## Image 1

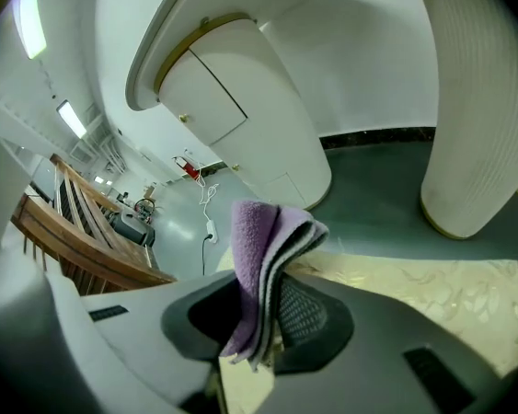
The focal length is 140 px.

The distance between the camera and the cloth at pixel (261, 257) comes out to 0.08 m.
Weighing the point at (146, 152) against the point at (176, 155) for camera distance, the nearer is the point at (176, 155).
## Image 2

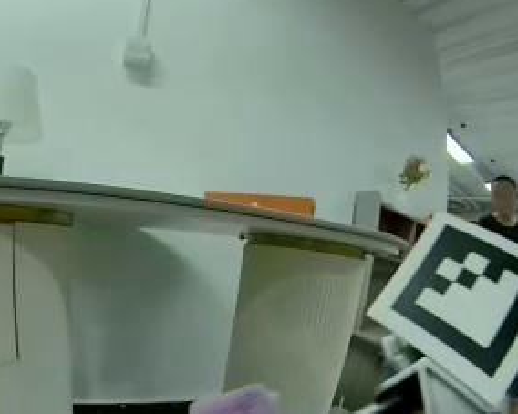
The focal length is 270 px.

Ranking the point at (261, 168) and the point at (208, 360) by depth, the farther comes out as the point at (261, 168).
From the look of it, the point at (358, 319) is 1.15 m from the camera.
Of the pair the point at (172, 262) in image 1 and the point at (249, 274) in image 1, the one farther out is the point at (172, 262) in image 1.
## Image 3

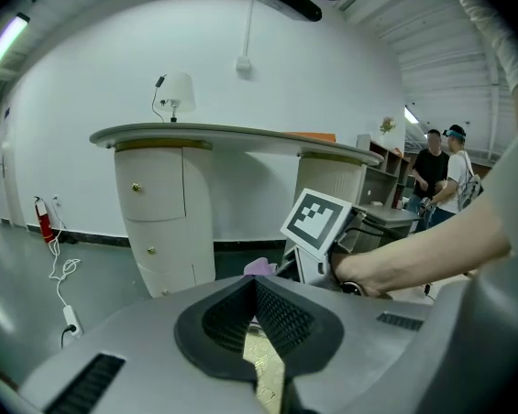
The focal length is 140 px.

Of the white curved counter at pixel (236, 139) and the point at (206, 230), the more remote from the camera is the point at (206, 230).
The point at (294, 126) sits 0.87 m from the camera.
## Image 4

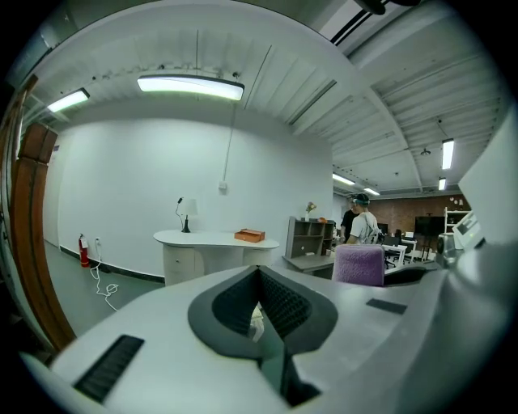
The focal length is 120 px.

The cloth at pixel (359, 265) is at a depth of 0.11 m.
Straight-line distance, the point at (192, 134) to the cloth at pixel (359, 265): 1.88 m.
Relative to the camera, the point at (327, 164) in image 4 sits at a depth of 2.08 m.
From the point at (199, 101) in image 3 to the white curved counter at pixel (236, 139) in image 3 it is 0.64 m.
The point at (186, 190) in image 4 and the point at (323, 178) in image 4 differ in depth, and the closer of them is the point at (186, 190) in image 4.
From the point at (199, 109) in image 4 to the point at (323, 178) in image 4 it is 2.29 m.
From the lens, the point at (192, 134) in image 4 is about 1.35 m away.
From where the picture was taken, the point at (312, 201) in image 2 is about 0.68 m away.
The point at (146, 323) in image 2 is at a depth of 0.80 m.
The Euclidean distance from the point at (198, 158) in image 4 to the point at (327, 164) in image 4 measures 2.19 m.
